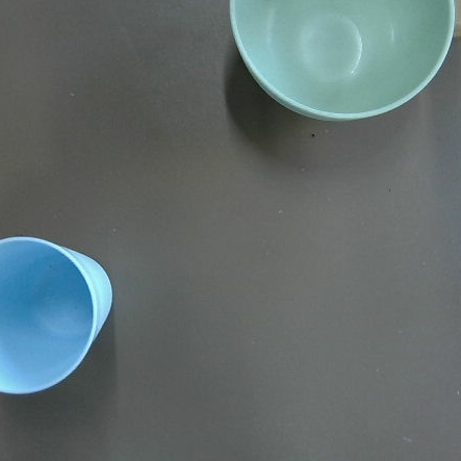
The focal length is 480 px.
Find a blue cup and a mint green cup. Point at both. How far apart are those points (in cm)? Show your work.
Blue cup: pixel (28, 302), depth ≈ 32.0 cm
Mint green cup: pixel (342, 40), depth ≈ 33.3 cm
Difference across the image ≈ 27.7 cm
Depth difference = 33.3 − 32.0 = 1.3 cm
Distance = √(difference across the image² + depth difference²) = √(27.7² + 1.3²) = 27.7 cm
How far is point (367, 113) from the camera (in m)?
0.280
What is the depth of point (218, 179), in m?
0.333
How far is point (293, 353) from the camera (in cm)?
32.6
